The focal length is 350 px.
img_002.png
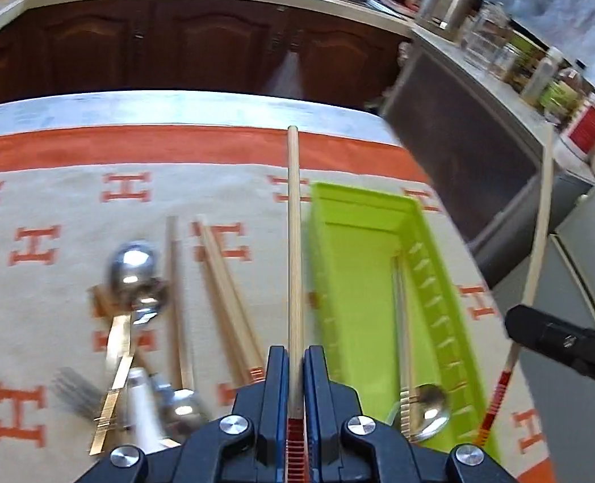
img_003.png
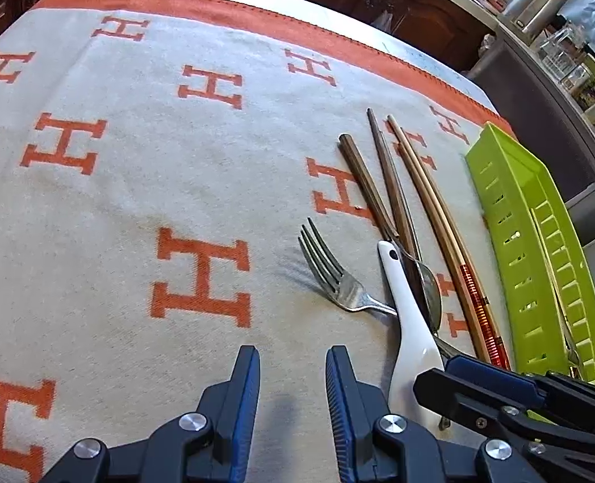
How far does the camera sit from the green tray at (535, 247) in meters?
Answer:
About 0.223 m.
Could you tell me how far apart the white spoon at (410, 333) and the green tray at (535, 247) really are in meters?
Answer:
About 0.139 m.
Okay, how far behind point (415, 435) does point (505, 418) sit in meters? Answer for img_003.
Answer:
About 0.034 m.
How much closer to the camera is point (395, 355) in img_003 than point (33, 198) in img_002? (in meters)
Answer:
0.097 m.
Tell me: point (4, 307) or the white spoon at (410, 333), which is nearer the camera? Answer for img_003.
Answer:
Point (4, 307).
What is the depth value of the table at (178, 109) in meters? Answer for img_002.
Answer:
About 0.429 m.
